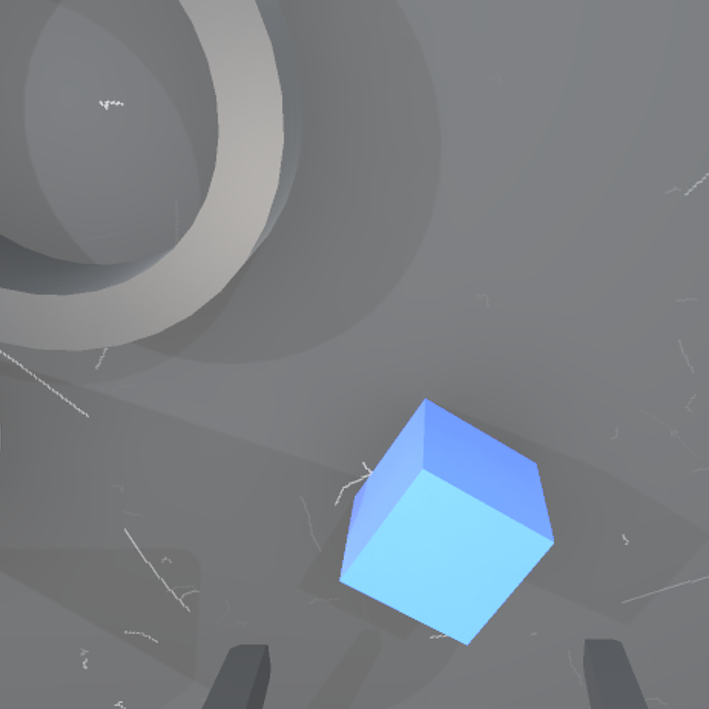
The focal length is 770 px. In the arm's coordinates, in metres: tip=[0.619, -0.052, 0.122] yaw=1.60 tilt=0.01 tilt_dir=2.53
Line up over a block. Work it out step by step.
Block: at (447, 525)
Where the gripper would land: (431, 397)
Gap right in the picture ~ 0.004 m
Gap up in the picture ~ -0.015 m
Picture right, in the arm's axes = (cos(yaw), sin(yaw)) = (cos(1.60), sin(1.60)) = (-0.029, 1.000)
Picture up, in the arm's axes = (-sin(yaw), cos(yaw)) = (-1.000, -0.029)
Move = gap right * picture right + gap up * picture up = 0.004 * (-0.029, 1.000) + (-0.015) * (-1.000, -0.029) = (0.015, 0.004) m
New position = tip + move = (0.619, -0.052) + (0.015, 0.004) = (0.634, -0.048) m
Length of the move = sqrt(0.015**2 + 0.004**2) = 0.016 m
Lined up already (within 0.02 m)? 0.016 < 0.02, so yes
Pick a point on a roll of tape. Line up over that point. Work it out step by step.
Roll of tape: at (5, 277)
Where the gripper would land: (431, 397)
Gap right in the picture ~ -0.091 m
Gap up in the picture ~ 0.040 m
Picture right, in the arm's axes = (cos(yaw), sin(yaw)) = (cos(1.60), sin(1.60)) = (-0.029, 1.000)
Picture up, in the arm's axes = (-sin(yaw), cos(yaw)) = (-1.000, -0.029)
Move = gap right * picture right + gap up * picture up = -0.091 * (-0.029, 1.000) + 0.040 * (-1.000, -0.029) = (-0.037, -0.092) m
New position = tip + move = (0.619, -0.052) + (-0.037, -0.092) = (0.582, -0.144) m
Length of the move = sqrt((-0.037)**2 + (-0.092)**2) = 0.099 m
Lined up already (within 0.02 m)? 0.099 >= 0.02, so no
